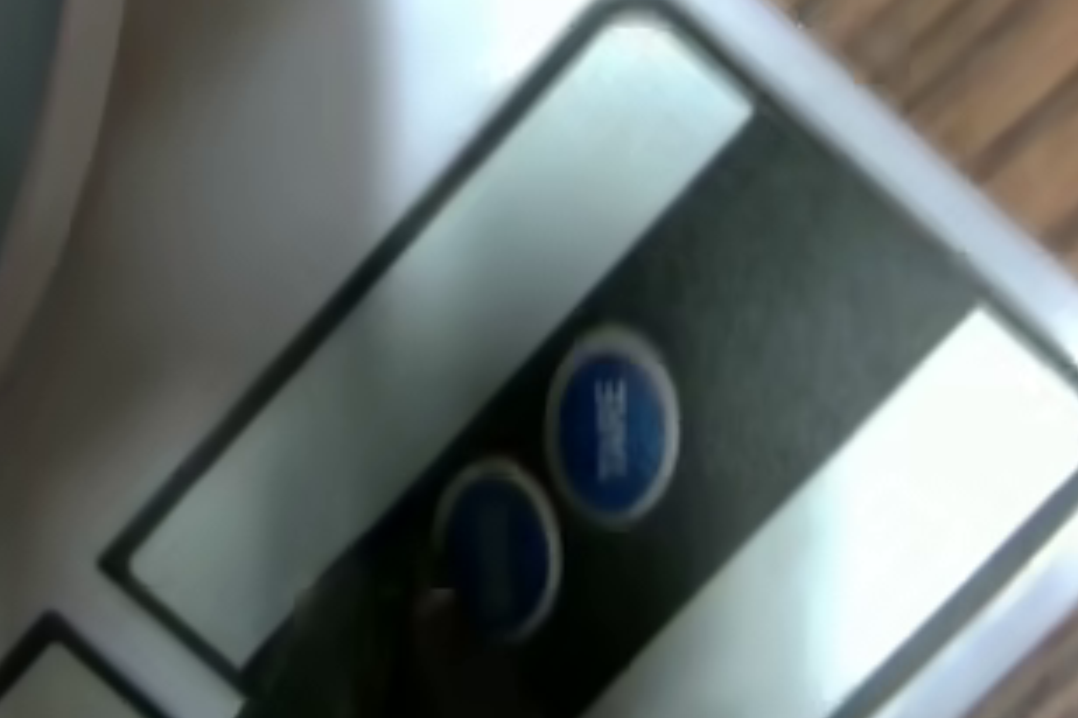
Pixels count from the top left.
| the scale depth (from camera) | 9.3 centimeters |
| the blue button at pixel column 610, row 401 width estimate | 1.1 centimeters |
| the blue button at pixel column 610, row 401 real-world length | 1.6 centimeters |
